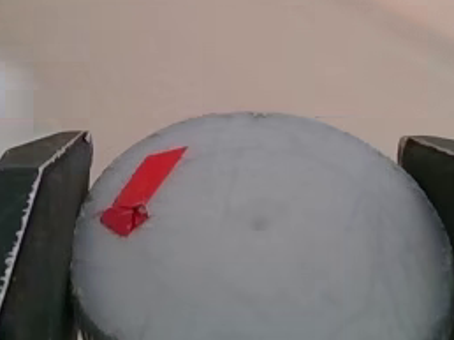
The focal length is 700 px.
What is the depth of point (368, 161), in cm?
9.3
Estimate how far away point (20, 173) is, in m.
0.08
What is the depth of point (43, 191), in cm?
7.8
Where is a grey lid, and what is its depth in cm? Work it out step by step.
Pixel: (270, 317)
Endpoints: (74, 286), (453, 286)
Apparent size = 453 - 74 = 379 px
Real size: about 4.3 cm
Depth = focal length * real size / apparent size = 700 * 4.3 / 379 = 7.9 cm
